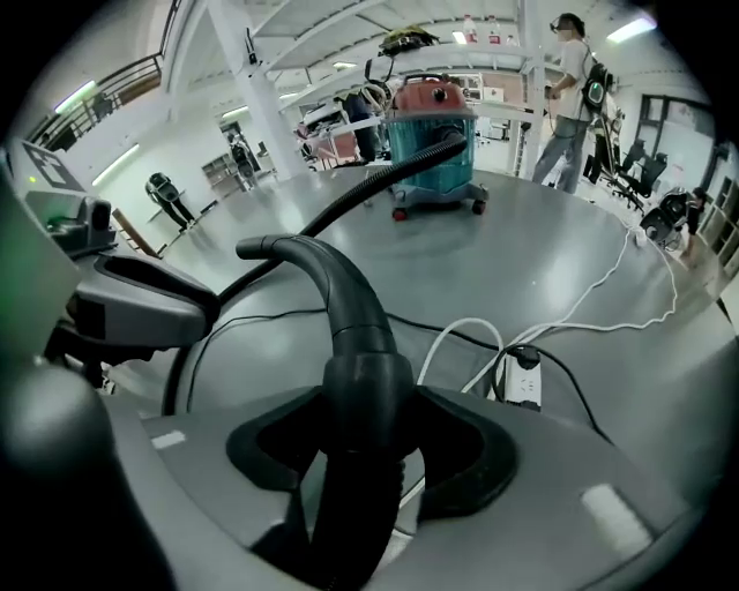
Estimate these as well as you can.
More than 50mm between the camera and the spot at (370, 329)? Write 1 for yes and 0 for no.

1

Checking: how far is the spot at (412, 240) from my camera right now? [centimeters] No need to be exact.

50cm

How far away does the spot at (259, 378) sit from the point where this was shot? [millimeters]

342mm

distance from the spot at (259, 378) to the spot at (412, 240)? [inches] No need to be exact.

22in

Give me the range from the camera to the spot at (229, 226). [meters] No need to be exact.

1.22m

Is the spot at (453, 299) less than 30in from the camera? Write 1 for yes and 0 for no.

1

